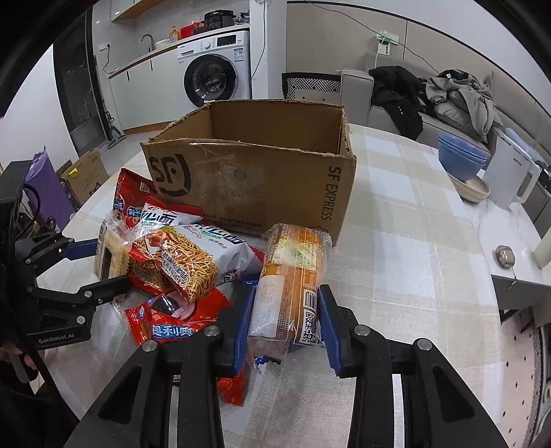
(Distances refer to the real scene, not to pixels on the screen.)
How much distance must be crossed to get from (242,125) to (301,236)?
0.25 metres

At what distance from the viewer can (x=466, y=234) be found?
240 millimetres

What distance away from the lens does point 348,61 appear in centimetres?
153.0

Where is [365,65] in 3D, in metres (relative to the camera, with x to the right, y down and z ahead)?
(0.814, -1.531, 1.461)

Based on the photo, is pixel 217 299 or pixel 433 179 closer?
pixel 217 299

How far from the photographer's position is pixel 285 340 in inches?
3.66

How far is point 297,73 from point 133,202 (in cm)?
214.4

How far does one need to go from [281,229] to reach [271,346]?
0.08 m

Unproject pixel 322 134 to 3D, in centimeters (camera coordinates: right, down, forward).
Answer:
(6.9, -13.7, 29.5)

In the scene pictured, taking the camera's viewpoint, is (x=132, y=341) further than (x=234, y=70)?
No

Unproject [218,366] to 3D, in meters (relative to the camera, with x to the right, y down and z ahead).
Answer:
(-0.021, 0.049, 0.060)

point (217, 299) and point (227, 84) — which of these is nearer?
point (217, 299)

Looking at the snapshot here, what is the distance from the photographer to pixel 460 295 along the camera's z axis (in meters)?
0.17

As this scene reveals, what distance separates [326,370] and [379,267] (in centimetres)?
12.4

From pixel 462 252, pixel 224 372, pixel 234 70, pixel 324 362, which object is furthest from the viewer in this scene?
pixel 234 70

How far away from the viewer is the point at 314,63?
166.5cm

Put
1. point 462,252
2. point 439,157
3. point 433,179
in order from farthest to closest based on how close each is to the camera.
1. point 439,157
2. point 433,179
3. point 462,252

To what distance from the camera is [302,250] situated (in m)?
0.13

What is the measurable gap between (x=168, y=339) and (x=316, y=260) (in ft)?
0.38

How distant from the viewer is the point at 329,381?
13.4 centimetres

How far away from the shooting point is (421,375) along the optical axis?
0.04 meters

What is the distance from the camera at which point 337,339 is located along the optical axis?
0.07m

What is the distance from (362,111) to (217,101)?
4.335 feet
